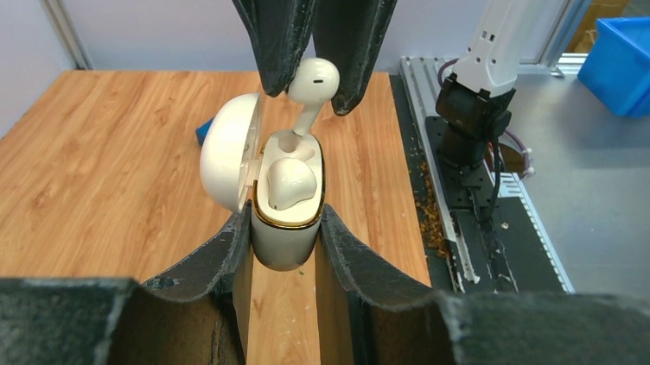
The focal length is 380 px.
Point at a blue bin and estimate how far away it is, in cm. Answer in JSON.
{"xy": [621, 59], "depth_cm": 62.2}
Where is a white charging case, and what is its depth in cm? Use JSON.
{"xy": [286, 243], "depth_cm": 11.1}
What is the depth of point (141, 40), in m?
0.82
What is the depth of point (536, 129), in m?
0.63
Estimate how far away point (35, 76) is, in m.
0.74
